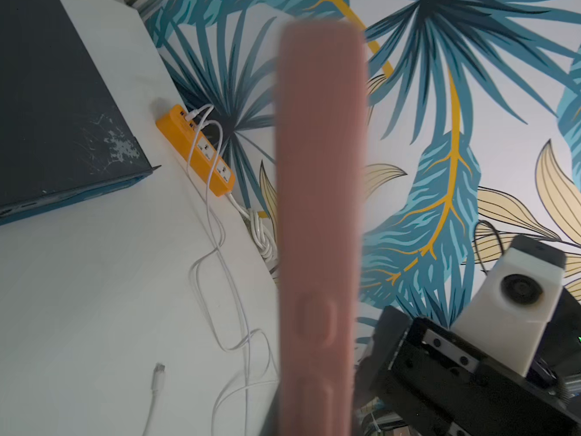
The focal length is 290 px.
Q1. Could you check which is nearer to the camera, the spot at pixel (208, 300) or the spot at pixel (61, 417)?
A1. It looks like the spot at pixel (61, 417) is nearer.

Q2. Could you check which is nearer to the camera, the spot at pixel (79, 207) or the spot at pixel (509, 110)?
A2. It looks like the spot at pixel (79, 207) is nearer.

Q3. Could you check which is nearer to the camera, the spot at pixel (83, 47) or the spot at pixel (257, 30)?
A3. It looks like the spot at pixel (83, 47) is nearer.

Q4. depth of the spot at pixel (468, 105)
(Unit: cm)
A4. The depth is 49.0 centimeters.

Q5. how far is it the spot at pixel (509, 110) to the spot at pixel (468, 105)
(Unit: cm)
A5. It's about 6.7 centimeters.

